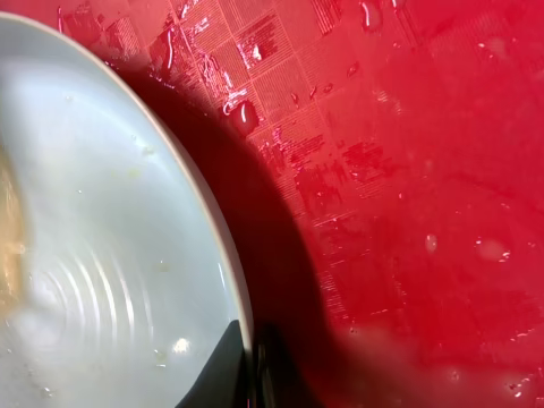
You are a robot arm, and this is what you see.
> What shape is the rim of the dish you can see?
Round, a smooth curve
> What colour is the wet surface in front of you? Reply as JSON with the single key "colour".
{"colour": "red"}
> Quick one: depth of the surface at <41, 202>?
11.8 centimetres.
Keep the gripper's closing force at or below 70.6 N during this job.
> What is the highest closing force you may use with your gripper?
The highest closing force allowed is 70.6 N.
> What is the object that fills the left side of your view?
It is a pale plate or shallow dish.
